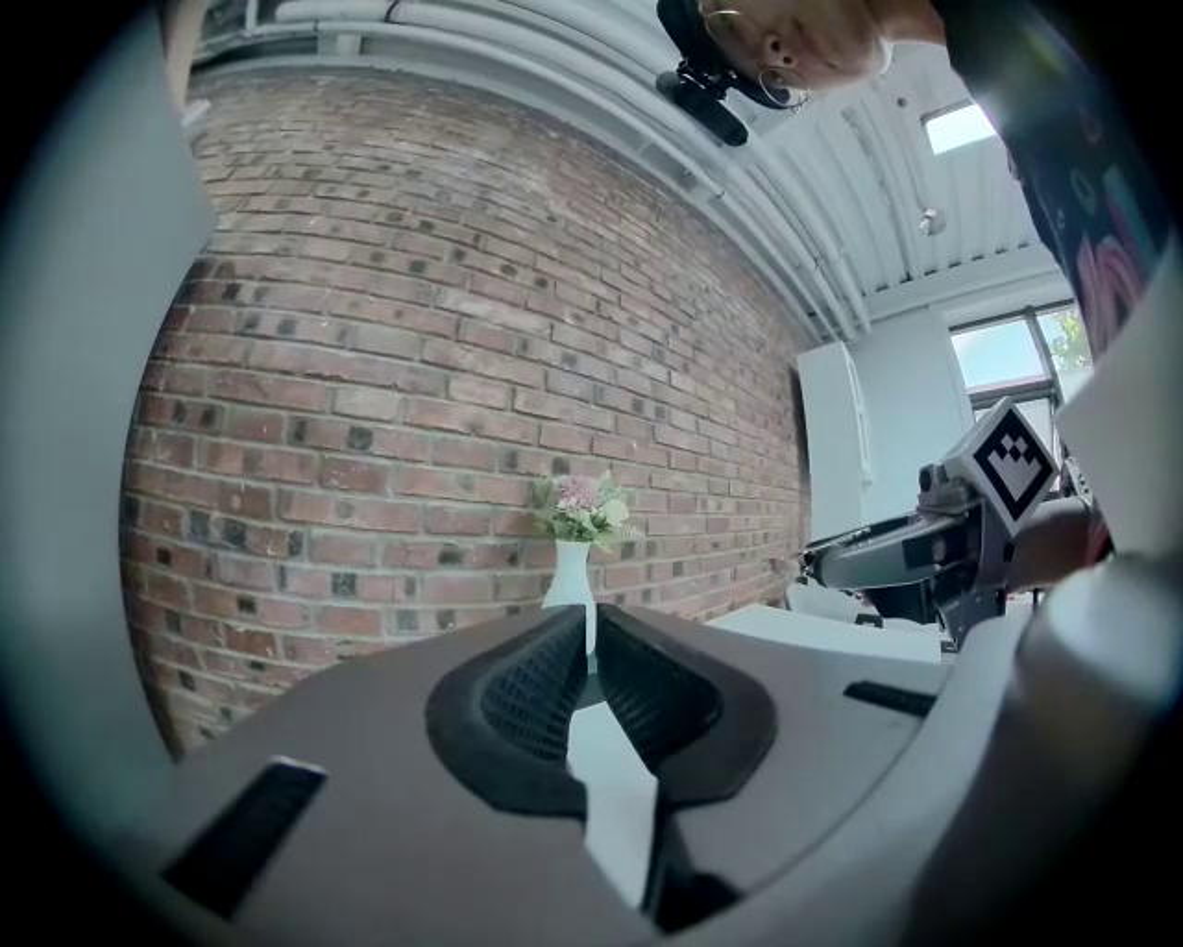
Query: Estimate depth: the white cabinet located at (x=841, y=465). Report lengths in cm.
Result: 111.5 centimetres
